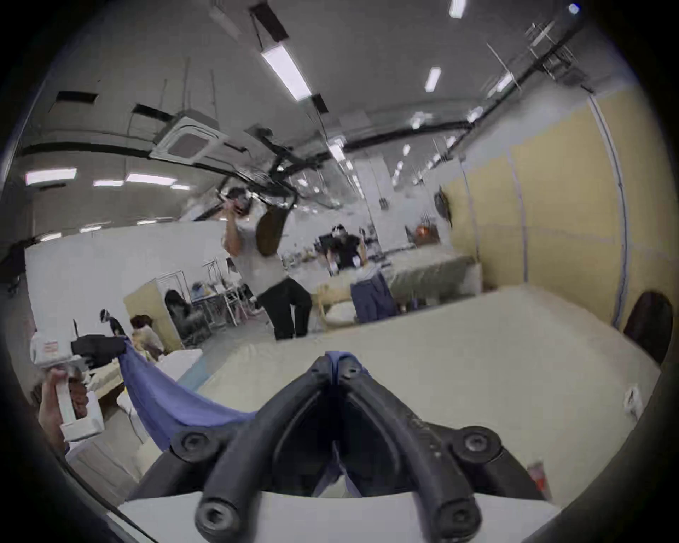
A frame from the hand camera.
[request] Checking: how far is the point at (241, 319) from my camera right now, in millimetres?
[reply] 3982 millimetres
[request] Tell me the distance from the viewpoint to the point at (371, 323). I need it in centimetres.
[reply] 125.9 centimetres
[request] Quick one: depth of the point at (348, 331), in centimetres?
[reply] 115.7 centimetres
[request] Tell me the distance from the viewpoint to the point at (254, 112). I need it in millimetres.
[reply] 4207 millimetres
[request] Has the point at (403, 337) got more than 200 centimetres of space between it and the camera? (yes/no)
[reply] no
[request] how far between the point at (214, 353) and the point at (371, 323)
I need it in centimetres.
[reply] 266.3 centimetres
